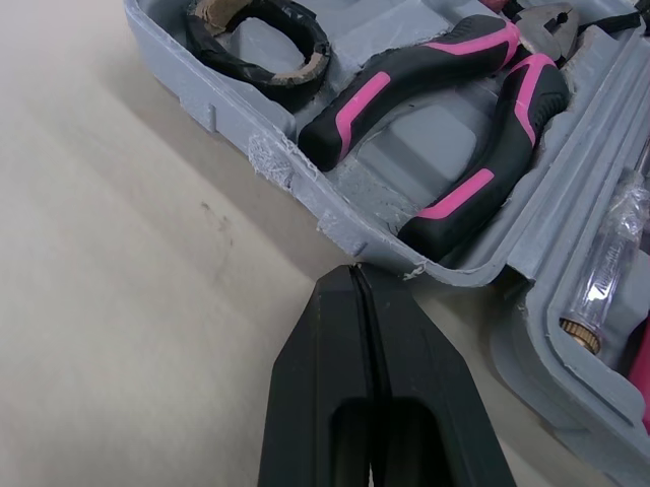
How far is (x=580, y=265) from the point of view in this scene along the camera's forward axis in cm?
10.2

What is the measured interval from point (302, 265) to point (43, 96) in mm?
87

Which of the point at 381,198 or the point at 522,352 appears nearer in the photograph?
the point at 522,352

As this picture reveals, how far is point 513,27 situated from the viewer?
0.465 feet

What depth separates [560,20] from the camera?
0.552 feet

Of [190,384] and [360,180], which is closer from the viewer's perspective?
[190,384]

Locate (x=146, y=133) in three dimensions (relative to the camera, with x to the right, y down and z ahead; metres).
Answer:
(-0.050, -0.031, 0.113)

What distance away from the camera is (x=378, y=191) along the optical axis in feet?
0.367

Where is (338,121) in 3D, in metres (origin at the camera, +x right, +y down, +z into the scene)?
(0.004, -0.031, 0.101)

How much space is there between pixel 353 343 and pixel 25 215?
0.282 feet

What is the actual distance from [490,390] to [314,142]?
0.078 metres

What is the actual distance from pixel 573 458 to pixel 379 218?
0.249 ft

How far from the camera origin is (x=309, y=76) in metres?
0.114

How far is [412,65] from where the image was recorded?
12.2 cm

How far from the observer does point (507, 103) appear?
0.430ft

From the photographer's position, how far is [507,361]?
96 mm

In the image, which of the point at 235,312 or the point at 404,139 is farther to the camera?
the point at 404,139

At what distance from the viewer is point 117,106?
0.375 feet

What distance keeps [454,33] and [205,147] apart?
9.3 centimetres

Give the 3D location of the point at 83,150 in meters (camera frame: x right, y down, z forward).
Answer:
(-0.064, -0.025, 0.106)

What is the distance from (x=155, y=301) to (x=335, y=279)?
0.043m
